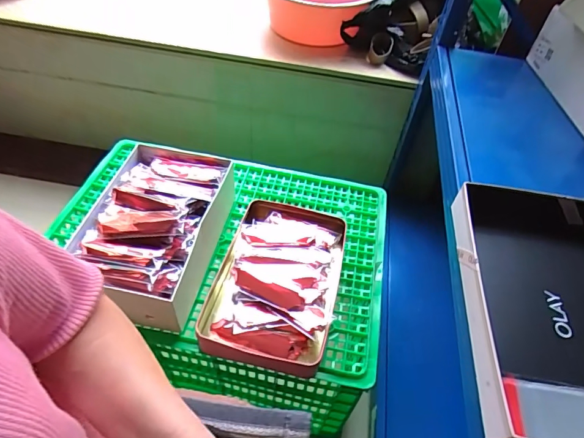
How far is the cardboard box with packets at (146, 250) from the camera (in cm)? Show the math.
Opposite edges: (203, 154), (135, 323)
Real size ≈ 33.9 cm
Apparent size = √((203 - 135)² + (323 - 154)²) = 182 px
Focal length ≈ 390 px
Depth = focal length · real size / apparent size = 390 · 33.9 / 182 = 72.6 cm
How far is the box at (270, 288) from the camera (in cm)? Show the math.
Opposite edges: (292, 205), (253, 365)
Real size ≈ 29.8 cm
Apparent size = √((292 - 253)² + (365 - 205)²) = 165 px
Depth = focal length · real size / apparent size = 390 · 29.8 / 165 = 70.4 cm
